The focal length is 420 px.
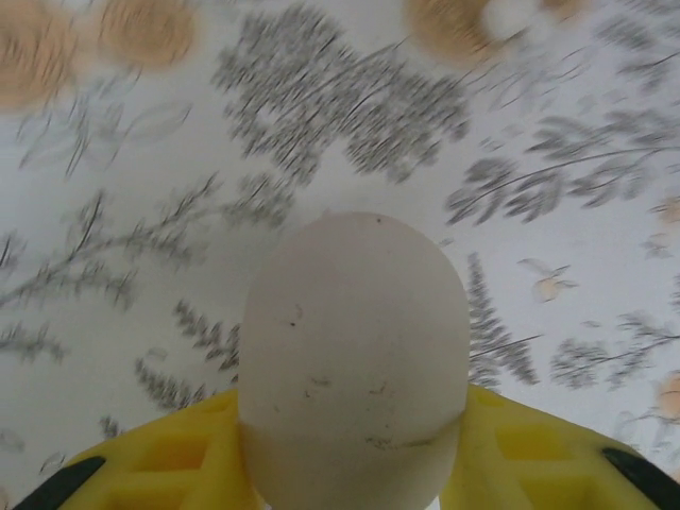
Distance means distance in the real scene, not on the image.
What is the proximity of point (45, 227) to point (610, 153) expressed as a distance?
0.637 feet

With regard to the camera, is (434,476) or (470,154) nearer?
(434,476)

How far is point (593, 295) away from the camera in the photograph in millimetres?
149

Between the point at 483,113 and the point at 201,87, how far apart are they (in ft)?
0.318

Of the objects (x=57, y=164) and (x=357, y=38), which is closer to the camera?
(x=57, y=164)

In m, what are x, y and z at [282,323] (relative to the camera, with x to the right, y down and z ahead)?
(-0.010, 0.011, 0.070)

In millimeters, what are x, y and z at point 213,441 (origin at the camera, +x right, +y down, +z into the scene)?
(-21, 30, 67)

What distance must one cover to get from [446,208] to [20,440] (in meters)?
0.144

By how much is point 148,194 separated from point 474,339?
0.114m

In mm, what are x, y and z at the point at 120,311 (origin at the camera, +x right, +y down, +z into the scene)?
(-65, 16, 120)

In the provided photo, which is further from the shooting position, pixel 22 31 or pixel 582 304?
pixel 582 304

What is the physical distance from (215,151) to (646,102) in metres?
0.165

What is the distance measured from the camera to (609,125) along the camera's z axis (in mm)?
157

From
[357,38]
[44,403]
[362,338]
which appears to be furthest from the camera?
[357,38]

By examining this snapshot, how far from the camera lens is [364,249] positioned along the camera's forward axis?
0.074 meters

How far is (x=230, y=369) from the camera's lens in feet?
0.408

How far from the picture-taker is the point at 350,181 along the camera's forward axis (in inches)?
5.37

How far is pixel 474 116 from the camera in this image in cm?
14.7

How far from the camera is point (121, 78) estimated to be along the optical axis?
0.126 m

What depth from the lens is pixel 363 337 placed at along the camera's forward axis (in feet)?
0.228

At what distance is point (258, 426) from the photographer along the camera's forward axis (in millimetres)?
71

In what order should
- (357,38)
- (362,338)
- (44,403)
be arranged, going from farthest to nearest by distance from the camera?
(357,38) > (44,403) > (362,338)

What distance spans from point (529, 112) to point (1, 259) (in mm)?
177
